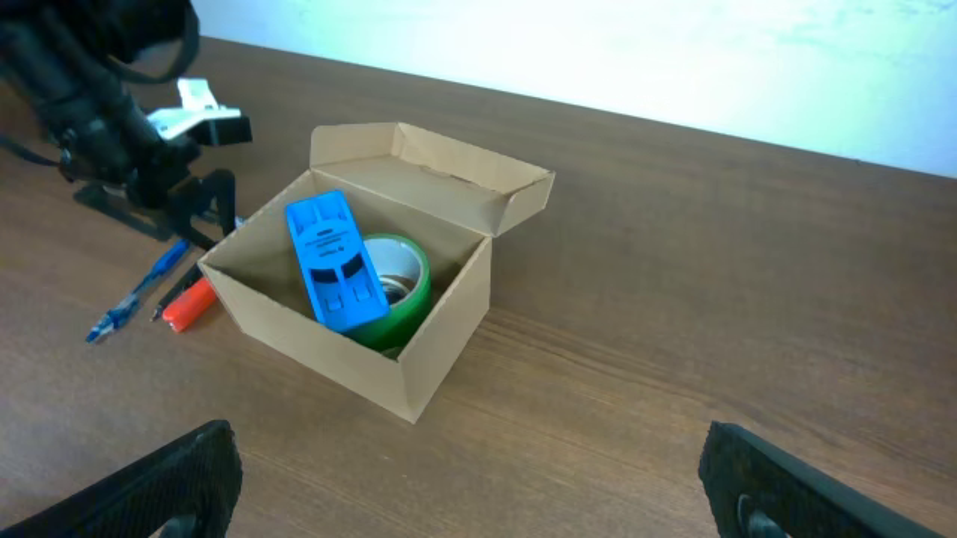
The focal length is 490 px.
[INFO] the green tape roll L/R of the gripper: left
[INFO] the green tape roll along-axis offset from the gripper tips: 0.324 meters
[INFO] the blue case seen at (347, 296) lateral side vs the fingertips: left
